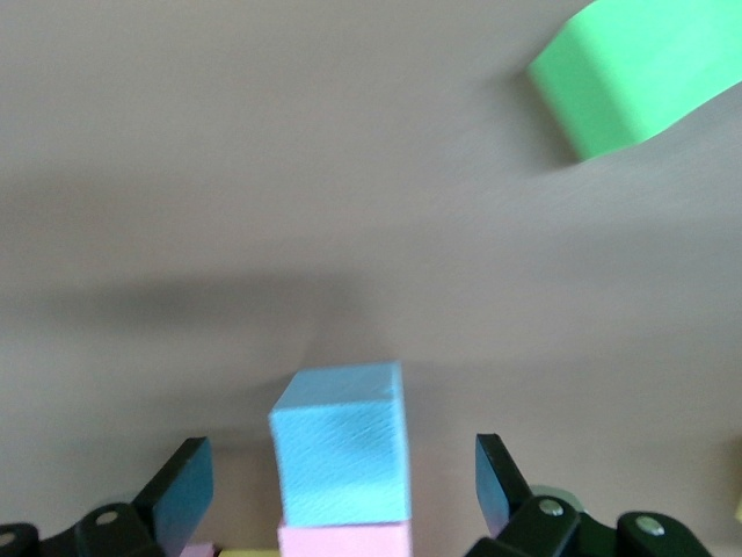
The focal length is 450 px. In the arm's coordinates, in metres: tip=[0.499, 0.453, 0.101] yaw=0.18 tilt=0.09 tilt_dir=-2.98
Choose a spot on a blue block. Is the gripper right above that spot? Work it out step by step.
Blue block: pixel (343, 458)
Going straight down, the gripper lands at: (358, 398)
Gap right in the image ≈ -0.006 m
Gap up in the image ≈ -0.028 m
Image right, in the arm's axes = (cos(yaw), sin(yaw)) = (cos(0.18), sin(0.18)) = (0.984, 0.179)
Image up, in the arm's axes = (-sin(yaw), cos(yaw)) = (-0.179, 0.984)
Move = gap right × image right + gap up × image up = -0.006 × (0.984, 0.179) + (-0.028) × (-0.179, 0.984) = (-0.001, -0.029) m
New position = tip + move = (0.499, 0.453) + (-0.001, -0.029) = (0.498, 0.424) m
Distance to move = √((-0.001)² + (-0.029)²) = 0.029 m
Lined up (within 0.02 m)? 0.029 ≥ 0.02, so no
